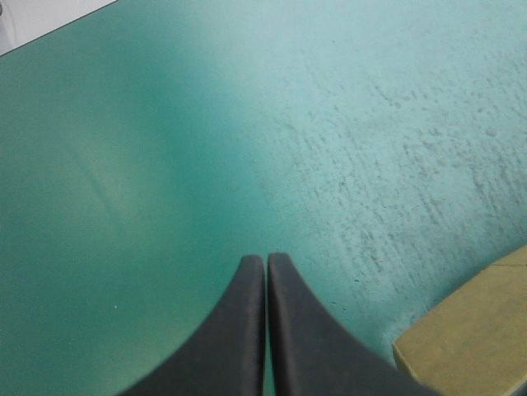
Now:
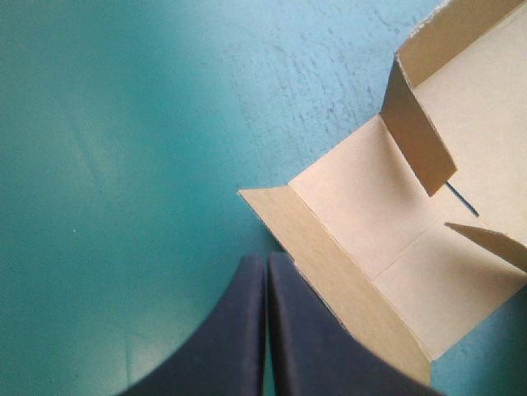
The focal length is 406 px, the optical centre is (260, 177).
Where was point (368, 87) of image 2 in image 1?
[376, 160]
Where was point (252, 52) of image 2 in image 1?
[265, 131]
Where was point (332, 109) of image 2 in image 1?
[343, 182]
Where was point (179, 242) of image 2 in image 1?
hidden
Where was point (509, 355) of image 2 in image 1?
out of view
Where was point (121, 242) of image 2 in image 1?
[157, 319]
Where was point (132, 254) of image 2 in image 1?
[167, 331]
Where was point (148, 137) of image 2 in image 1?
[175, 216]
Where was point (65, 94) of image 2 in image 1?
[96, 179]
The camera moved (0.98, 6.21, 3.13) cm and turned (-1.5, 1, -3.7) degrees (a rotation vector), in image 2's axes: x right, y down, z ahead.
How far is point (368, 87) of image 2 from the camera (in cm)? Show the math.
In image 1: (376, 160)
Lens distortion: small
With the camera's turn undone = (376, 160) rotated by (1.5, -1, 3.7) degrees = (370, 157)
Disparity in y = 157 - 87 = 70 px
Pixels from centre = 157 - 177 = -20 px
Depth = (focal length × move down - pixels from centre × move ahead) / disparity = (406 × 6.21 - (-20) × 3.13) / 70 = (2521.26 - (-62.6)) / 70 = 2583.86 / 70 = 36.9 cm
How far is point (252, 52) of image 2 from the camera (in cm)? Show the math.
In image 1: (265, 131)
Lens distortion: small
With the camera's turn undone = (265, 131) rotated by (1.5, -1, 3.7) degrees = (261, 120)
Disparity in y = 120 - 52 = 68 px
Pixels from centre = 120 - 177 = -57 px
Depth = (focal length × move down - pixels from centre × move ahead) / disparity = (406 × 6.21 - (-57) × 3.13) / 68 = (2521.26 - (-178.41)) / 68 = 2699.67 / 68 = 39.7 cm
